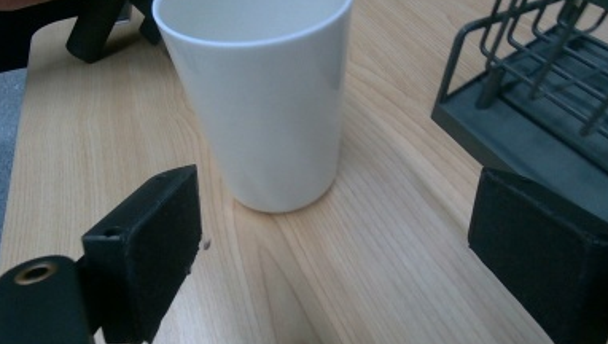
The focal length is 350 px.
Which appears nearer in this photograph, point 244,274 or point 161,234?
point 161,234

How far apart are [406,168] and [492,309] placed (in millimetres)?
83

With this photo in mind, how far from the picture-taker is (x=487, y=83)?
7.59 inches

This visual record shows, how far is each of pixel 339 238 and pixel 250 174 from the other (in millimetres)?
55

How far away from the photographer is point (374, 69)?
26.4 cm

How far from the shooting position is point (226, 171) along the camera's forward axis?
0.166 metres

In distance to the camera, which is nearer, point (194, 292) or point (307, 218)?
point (194, 292)

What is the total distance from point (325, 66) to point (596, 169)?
146mm

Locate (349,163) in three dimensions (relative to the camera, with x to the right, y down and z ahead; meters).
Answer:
(0.027, -0.005, 0.205)

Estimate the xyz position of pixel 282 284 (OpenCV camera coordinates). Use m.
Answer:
(-0.010, 0.052, 0.161)

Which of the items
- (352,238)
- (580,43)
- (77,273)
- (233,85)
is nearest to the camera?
(77,273)

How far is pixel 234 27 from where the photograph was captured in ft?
0.538

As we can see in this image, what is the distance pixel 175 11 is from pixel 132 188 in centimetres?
10.9

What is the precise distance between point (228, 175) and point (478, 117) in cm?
14.5

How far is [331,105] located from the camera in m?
0.145

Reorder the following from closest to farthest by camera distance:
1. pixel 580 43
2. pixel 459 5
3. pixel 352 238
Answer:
pixel 352 238 → pixel 580 43 → pixel 459 5

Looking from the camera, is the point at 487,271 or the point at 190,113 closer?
the point at 487,271

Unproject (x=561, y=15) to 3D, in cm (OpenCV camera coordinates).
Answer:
(16.4, -10.0, 22.0)

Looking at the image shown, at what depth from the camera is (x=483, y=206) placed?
90 mm

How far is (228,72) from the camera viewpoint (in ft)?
0.367

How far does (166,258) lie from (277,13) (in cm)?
13.0

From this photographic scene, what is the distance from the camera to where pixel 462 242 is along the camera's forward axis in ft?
0.556

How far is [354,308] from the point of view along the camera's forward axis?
15.2 centimetres
